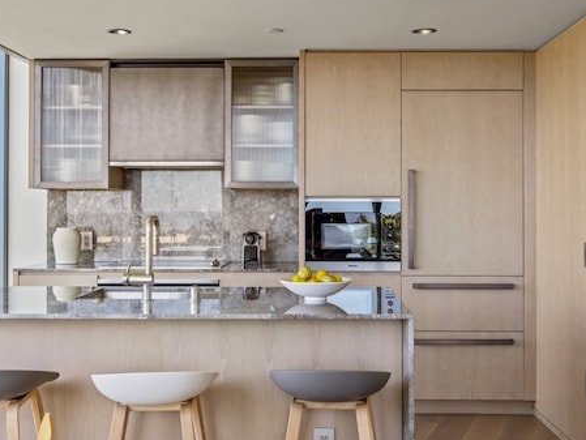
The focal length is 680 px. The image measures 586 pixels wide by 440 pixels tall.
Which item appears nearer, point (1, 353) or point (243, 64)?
point (1, 353)

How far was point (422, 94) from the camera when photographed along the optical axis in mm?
4328

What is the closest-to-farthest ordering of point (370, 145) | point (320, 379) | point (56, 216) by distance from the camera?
point (320, 379)
point (370, 145)
point (56, 216)

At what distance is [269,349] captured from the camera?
9.06ft

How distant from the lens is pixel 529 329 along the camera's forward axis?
4.30 m

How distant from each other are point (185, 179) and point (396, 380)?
9.21ft

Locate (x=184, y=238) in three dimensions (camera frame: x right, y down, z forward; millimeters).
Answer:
(-804, 135, 5098)

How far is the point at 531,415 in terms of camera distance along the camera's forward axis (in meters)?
4.33

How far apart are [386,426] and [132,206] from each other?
118 inches

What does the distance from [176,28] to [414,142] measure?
1.63 meters

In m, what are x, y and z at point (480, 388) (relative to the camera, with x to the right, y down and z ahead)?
(1.18, 1.06, 4.31)

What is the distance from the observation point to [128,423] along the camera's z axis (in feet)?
9.16

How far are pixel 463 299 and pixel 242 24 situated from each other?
2162mm

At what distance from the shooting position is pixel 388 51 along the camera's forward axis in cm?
433

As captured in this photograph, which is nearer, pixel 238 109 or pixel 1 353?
pixel 1 353

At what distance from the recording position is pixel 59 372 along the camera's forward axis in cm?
276

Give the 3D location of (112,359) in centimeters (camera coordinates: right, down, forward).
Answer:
(-72, 56, 277)

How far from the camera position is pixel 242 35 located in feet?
13.0

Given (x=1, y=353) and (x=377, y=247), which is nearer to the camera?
(x=1, y=353)

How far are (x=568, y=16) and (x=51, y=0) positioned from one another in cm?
261

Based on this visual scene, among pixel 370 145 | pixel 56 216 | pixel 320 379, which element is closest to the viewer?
pixel 320 379

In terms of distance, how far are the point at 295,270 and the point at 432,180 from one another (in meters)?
1.04

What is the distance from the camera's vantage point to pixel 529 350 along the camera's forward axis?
4.29m
